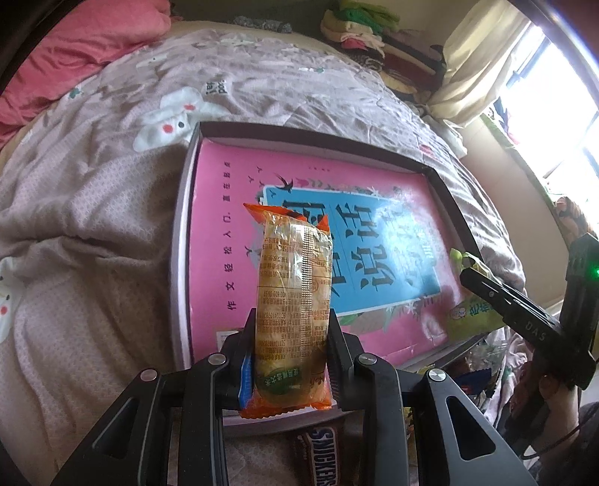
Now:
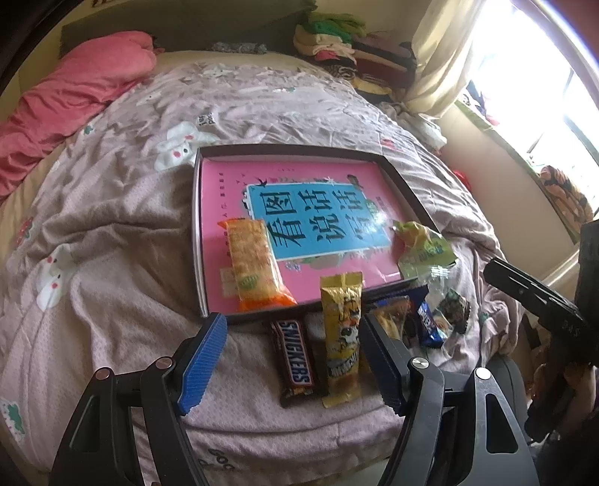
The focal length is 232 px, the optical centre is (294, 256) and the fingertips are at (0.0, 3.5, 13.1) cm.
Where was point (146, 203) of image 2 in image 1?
[104, 209]
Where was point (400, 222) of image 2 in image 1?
[449, 260]
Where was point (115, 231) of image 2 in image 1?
[64, 249]
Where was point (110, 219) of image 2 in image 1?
[56, 230]
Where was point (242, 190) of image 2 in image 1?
[257, 194]
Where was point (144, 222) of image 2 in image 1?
[102, 241]
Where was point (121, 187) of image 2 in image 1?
[80, 175]
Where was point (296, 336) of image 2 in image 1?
[330, 446]
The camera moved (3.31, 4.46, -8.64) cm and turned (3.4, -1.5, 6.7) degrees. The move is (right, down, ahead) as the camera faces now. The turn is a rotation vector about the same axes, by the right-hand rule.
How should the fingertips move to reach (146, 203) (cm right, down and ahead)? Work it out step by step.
Same point in image 1: (104, 209)
Lens distortion: too large to triangulate
Depth by eye ≈ 19.8 cm
Right of the camera ≈ -15.2 cm
Down from the camera ≈ -5.4 cm
Offset = (right, down, depth) − fingertips = (-15.2, -5.4, 19.8) − (0.0, 3.5, 13.1) = (-15.2, -8.9, 6.7) cm
Is that point where the fingertips would close? no
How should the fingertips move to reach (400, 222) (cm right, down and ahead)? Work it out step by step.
Same point in image 1: (449, 260)
Lens distortion: too large to triangulate
Depth by eye ≈ 29.0 cm
Right of the camera ≈ 14.4 cm
Down from the camera ≈ -4.5 cm
Offset = (right, down, depth) − fingertips = (14.4, -4.5, 29.0) − (0.0, 3.5, 13.1) = (14.4, -8.0, 15.9) cm
Is that point where the fingertips would close? no
